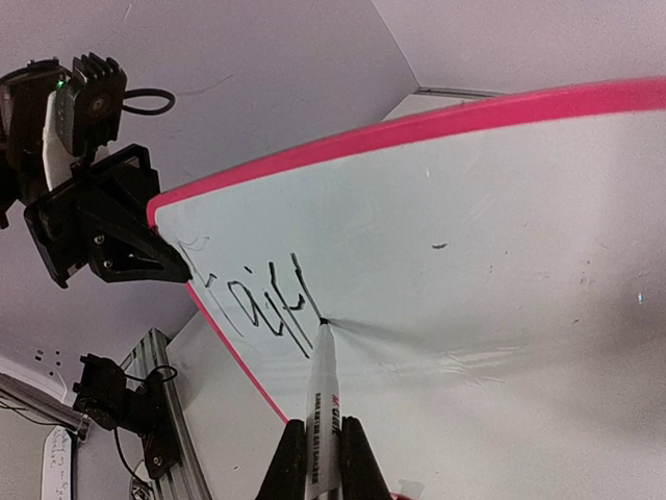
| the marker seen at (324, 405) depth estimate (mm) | 97 |
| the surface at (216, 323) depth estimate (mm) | 215 |
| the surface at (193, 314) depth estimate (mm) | 660 |
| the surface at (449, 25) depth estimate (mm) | 511 |
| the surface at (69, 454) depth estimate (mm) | 567 |
